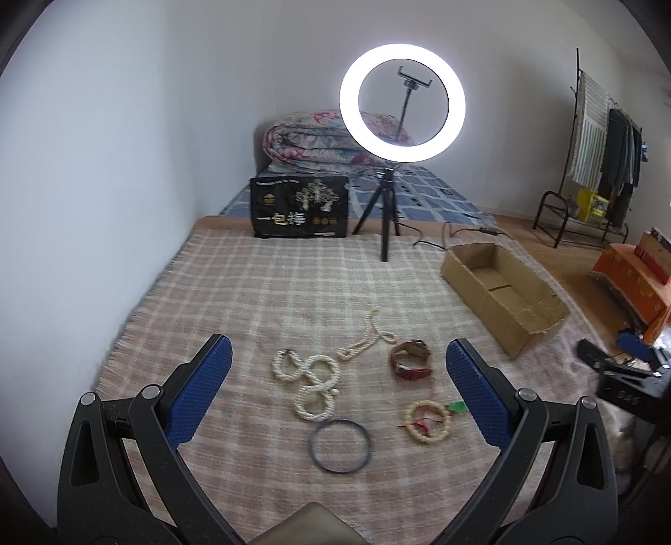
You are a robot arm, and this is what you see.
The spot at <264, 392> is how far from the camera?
about 0.288 m
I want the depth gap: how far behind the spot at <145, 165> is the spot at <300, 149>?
about 0.784 m
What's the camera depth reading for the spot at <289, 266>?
about 0.520 m
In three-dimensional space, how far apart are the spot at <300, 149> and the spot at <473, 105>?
about 1.329 m
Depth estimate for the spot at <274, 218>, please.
about 0.595 m
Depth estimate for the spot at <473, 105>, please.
about 1.411 m
